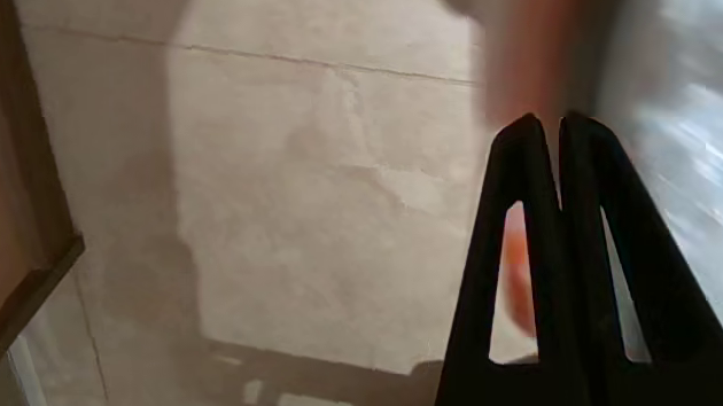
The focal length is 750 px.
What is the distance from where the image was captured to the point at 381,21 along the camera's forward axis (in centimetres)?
46.3

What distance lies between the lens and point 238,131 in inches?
20.93

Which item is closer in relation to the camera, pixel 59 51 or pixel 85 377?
pixel 59 51

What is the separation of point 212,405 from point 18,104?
1.047 ft

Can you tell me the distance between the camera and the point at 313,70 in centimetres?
49.3

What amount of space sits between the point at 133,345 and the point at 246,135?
0.248 meters

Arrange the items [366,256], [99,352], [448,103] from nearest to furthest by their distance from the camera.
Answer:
[448,103], [366,256], [99,352]

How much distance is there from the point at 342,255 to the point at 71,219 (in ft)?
0.670

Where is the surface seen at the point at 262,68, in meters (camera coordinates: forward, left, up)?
(0.499, 0.063, 0.089)

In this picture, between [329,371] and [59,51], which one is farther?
[329,371]

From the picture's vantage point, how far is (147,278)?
0.629m

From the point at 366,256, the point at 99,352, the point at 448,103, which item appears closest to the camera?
the point at 448,103

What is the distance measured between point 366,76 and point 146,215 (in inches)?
8.34

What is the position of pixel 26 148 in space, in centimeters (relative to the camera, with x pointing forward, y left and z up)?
(54.5, 22.3, 3.8)

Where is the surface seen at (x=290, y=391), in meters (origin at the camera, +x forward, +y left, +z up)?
(0.683, 0.060, -0.165)

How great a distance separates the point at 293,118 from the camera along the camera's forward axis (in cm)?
51.7

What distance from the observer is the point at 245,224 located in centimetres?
57.8

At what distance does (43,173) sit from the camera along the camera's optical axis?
1.849ft

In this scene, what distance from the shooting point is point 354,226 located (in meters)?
0.561

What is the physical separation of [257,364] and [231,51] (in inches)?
11.45

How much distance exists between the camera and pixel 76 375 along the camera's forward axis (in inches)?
28.04

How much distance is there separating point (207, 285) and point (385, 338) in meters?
0.148
